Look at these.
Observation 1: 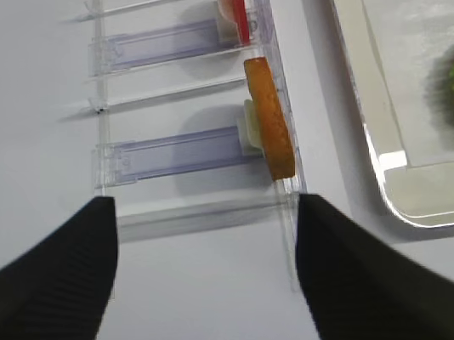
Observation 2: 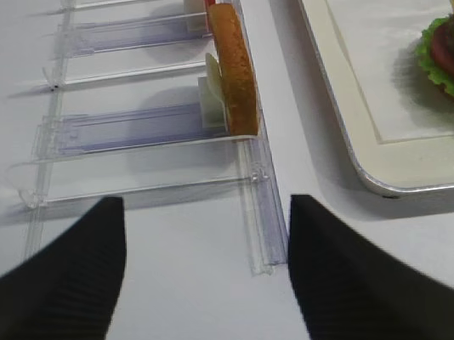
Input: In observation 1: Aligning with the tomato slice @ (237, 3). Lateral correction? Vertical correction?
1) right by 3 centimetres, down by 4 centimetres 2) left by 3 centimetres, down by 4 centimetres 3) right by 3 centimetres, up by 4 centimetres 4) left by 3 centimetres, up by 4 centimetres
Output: 3
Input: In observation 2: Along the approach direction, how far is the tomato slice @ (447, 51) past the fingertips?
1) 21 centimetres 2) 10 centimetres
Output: 1
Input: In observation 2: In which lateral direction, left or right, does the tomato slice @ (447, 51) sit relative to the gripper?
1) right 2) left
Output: 1
